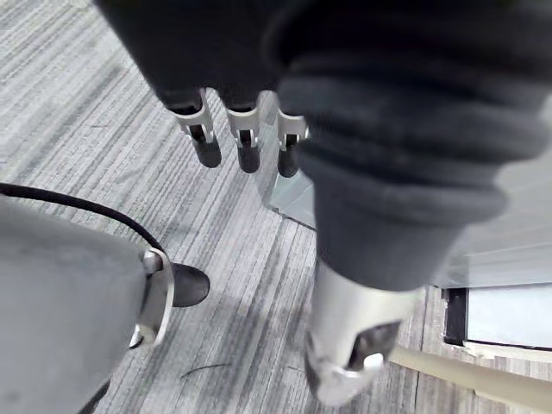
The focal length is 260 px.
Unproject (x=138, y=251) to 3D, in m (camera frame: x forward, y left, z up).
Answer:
(0.162, 0.090, -0.023)

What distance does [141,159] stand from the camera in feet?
1.547

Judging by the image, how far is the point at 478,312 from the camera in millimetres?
587

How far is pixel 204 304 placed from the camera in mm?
444

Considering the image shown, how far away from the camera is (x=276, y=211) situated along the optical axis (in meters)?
0.534

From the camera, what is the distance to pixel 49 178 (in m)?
0.419

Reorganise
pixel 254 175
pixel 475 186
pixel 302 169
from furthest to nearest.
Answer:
pixel 254 175 → pixel 302 169 → pixel 475 186

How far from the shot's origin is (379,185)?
51 mm

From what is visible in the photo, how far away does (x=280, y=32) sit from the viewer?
50 millimetres

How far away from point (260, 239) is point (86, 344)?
0.402 m

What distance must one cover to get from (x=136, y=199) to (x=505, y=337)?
765mm

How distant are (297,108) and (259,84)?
13 millimetres

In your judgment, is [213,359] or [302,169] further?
[213,359]

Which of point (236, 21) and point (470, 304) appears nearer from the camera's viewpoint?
point (236, 21)

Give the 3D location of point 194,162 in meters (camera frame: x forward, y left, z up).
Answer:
(0.504, 0.172, 0.099)

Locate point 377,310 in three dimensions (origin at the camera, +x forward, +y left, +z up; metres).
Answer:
(0.065, -0.024, -0.024)

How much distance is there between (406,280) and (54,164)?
0.554 meters

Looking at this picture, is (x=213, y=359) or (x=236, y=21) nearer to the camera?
(x=236, y=21)

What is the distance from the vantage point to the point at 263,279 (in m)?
0.489

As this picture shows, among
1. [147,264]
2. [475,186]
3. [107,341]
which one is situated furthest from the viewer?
[147,264]

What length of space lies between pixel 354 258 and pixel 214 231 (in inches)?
17.57

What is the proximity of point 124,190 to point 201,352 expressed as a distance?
0.302m

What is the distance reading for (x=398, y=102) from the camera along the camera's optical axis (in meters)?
0.047
